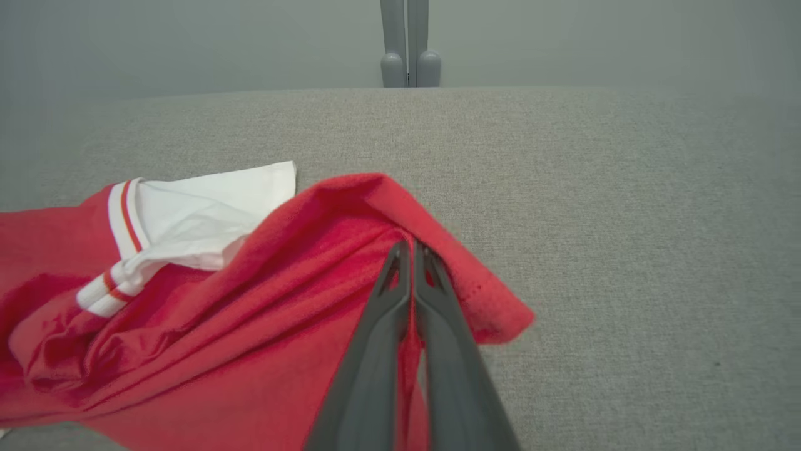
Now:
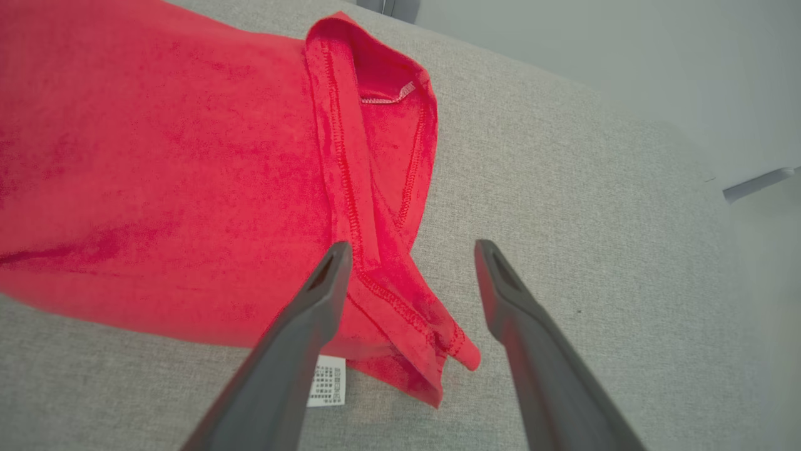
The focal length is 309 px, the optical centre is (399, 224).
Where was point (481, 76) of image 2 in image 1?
[514, 115]
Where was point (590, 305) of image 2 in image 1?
[731, 353]
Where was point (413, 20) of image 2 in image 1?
[437, 80]
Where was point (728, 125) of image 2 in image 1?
out of view
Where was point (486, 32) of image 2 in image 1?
[512, 68]
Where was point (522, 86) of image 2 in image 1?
[562, 112]
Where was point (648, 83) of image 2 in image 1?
[712, 61]
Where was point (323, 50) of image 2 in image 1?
moved
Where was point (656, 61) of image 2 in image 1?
[712, 36]
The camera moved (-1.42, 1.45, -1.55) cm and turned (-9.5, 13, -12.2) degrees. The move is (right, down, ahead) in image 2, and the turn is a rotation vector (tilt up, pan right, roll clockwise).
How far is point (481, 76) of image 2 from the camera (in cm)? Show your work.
Same point in image 1: (514, 115)
Lens distortion: small
With the camera's turn undone = (514, 115) rotated by (9.5, -13, 12.2) degrees = (470, 83)
Shift in x = 470 - 481 = -11 px
Pixels from centre = 470 - 399 = 71 px
Depth = (focal length × move right - pixels from centre × move ahead) / shift = (309 × (-1.42) - 71 × (-1.55)) / (-11) = (-438.78 - (-110.05)) / (-11) = -328.73 / (-11) = 29.9 cm
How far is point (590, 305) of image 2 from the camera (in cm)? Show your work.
Same point in image 1: (731, 353)
Lens distortion: too large to triangulate
Depth ≈ 22.9 cm
